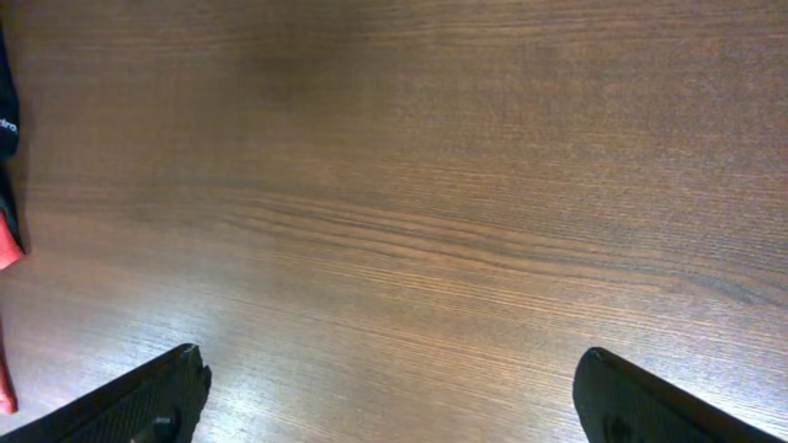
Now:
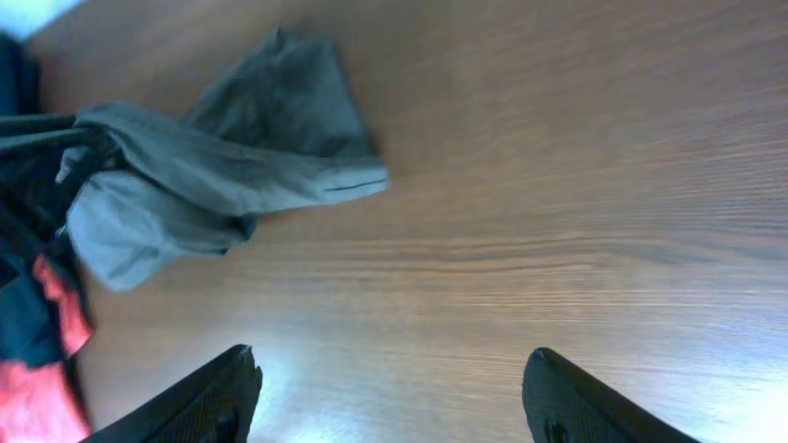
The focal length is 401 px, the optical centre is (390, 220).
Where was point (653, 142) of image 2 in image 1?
[759, 174]
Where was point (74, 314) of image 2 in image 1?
[1, 229]
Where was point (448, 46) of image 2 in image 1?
[554, 17]
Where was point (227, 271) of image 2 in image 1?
[221, 215]
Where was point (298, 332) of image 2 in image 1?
[301, 300]
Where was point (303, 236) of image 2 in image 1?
[329, 194]
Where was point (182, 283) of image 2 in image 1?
[158, 218]
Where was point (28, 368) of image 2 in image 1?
out of view
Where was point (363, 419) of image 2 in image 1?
[363, 405]
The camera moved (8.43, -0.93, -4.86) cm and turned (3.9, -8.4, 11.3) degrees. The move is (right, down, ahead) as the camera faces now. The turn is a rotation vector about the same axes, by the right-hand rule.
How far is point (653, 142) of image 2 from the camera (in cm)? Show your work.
In image 1: (759, 174)
Lens distortion: small
With the camera's turn undone = (759, 174) rotated by (-3.9, 8.4, -11.3) degrees = (862, 108)
Shift in x = 862 − 653 = 209 px
Pixels from centre = 862 − 390 = 472 px
Depth = (focal length × move right − pixels from centre × move ahead) / shift = (401 × 8.43 − 472 × (-4.86)) / 209 = (3380.43 − (-2293.92)) / 209 = 5674.35 / 209 = 27.2 cm
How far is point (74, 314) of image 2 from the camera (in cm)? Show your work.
In image 1: (1, 229)
Lens distortion: small
With the camera's turn undone = (1, 229) rotated by (-3.9, 8.4, -11.3) degrees = (109, 316)
Shift in x = 109 − 74 = 35 px
Pixels from centre = 109 − 390 = -281 px
Depth = (focal length × move right − pixels from centre × move ahead) / shift = (401 × 8.43 − (-281) × (-4.86)) / 35 = (3380.43 − 1365.66) / 35 = 2014.77 / 35 = 57.6 cm
